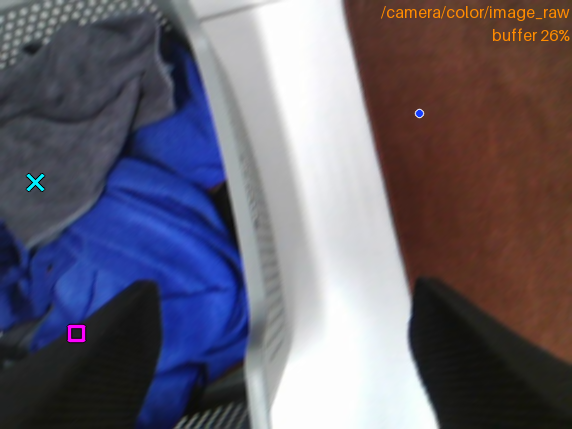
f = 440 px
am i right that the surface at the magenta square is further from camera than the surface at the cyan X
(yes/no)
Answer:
no
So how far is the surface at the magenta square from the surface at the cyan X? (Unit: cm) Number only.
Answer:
30.6
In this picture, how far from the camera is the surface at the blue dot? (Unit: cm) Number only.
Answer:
41.3
